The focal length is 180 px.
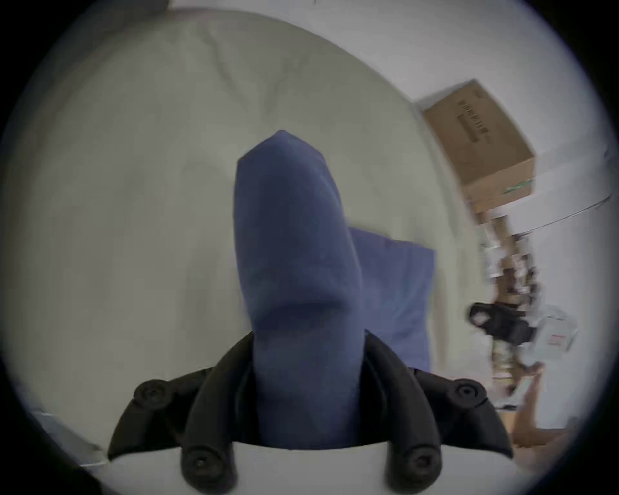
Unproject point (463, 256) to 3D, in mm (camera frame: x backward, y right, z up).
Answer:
(-381, 413, -21)

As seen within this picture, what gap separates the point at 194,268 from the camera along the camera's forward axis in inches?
4.25

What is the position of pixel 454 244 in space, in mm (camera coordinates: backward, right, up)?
(-354, 350, 9)

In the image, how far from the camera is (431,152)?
48.3cm

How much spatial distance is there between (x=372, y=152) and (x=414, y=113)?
2.330ft

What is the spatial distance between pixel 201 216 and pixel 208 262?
0.112 ft

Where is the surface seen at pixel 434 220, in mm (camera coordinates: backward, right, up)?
(-314, 253, 56)

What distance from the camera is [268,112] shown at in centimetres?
17.0

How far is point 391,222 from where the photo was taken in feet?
0.738

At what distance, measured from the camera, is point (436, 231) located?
0.302 m

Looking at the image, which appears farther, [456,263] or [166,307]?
[456,263]

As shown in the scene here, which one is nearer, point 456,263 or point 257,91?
point 257,91

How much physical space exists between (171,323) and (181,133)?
0.515ft

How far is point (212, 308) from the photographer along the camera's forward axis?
0.108m

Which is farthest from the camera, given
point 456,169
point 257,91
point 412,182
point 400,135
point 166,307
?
point 456,169

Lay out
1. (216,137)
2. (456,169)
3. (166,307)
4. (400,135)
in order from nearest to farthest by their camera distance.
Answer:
(166,307) < (216,137) < (400,135) < (456,169)

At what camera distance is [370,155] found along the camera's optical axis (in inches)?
9.70

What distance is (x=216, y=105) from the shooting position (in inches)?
5.47

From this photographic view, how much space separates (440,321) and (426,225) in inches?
6.90

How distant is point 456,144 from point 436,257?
91.3 cm

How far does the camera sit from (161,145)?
0.106 metres

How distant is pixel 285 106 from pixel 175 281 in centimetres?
22.7

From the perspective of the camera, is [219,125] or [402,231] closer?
[219,125]
